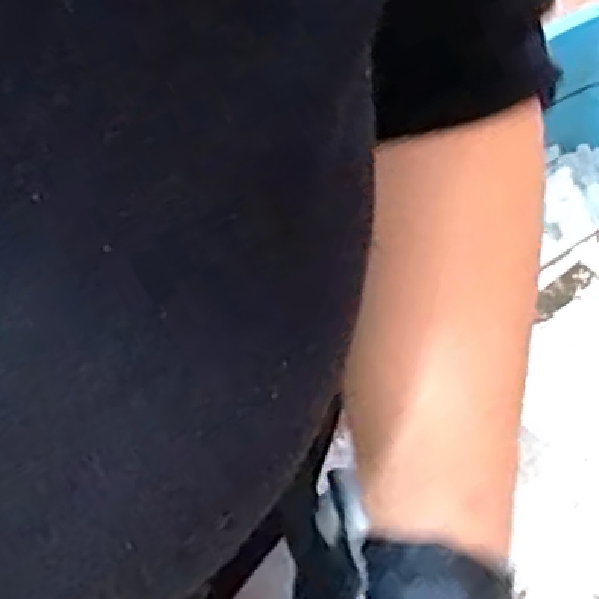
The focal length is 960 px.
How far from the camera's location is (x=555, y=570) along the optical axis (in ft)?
1.414

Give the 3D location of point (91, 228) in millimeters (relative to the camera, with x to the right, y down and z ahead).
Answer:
(-32, -11, 160)

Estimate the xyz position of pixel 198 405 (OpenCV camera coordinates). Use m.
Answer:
(-0.018, 0.020, 0.186)

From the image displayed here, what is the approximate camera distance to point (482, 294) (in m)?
0.317

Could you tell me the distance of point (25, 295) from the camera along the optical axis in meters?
0.158

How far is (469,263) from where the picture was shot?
0.313 metres

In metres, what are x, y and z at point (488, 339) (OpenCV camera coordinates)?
(0.063, 0.014, 0.318)

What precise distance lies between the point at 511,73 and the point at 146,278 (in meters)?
0.189

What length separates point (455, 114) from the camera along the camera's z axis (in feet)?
0.995

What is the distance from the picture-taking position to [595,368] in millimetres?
477

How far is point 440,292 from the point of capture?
31.0cm

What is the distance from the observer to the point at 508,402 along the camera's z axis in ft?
1.058

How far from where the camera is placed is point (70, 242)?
15.9 centimetres
